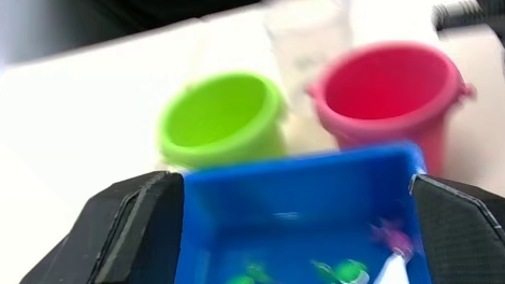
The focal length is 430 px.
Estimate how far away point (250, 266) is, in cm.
29.6
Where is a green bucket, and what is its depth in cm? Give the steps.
Position in the image: (218, 105)
Edges: (158, 128), (283, 111)
Size in pixels = sqrt((283 - 158)^2 + (128 - 111)^2) = 126 px
Physical size ≈ 9.7 cm
Distance from the camera = focal length * physical size / size in pixels = 430 * 9.7 / 126 = 33.1 cm
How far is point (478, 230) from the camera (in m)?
0.070
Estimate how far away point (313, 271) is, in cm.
28.3
